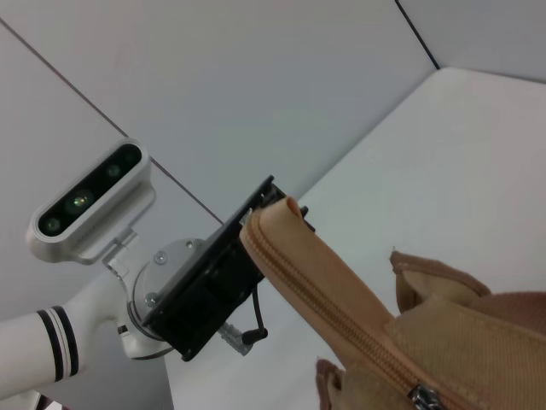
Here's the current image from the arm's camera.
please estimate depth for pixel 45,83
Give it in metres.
Close to 0.643 m.

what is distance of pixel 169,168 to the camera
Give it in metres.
Depth: 0.727 m.

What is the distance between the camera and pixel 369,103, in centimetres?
Roughly 77.2 cm.

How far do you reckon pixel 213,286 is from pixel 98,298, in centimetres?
approx 20.3 cm

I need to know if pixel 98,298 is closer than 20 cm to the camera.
no

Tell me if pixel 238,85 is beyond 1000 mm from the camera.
no

